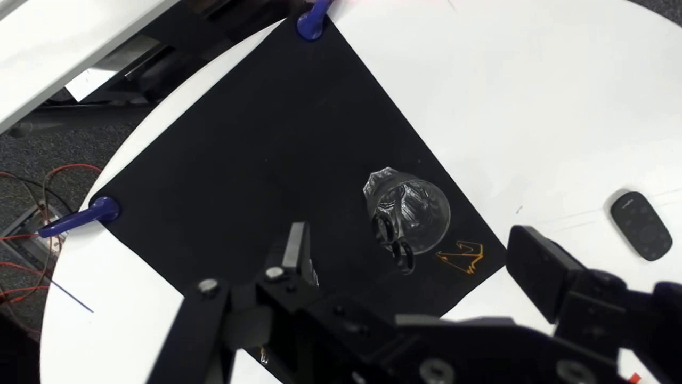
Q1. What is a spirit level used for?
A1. It is used to check whether a surface is level or upright.

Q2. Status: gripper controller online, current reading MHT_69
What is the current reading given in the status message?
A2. MHT_69

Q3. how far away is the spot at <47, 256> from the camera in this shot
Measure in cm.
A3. 123.0 cm

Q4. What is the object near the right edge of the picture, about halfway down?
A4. It is a small, dark, rounded device that looks like a computer mouse.

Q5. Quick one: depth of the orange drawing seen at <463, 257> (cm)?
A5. 50.5 cm

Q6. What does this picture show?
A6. It shows a white, round-edged table seen from above, with a black sheet held by blue clamps, a clear cup on the sheet and black gripper parts in the foreground.

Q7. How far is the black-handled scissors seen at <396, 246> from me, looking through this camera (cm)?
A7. 35.0 cm

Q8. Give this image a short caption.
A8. Clear cup on a black sheet

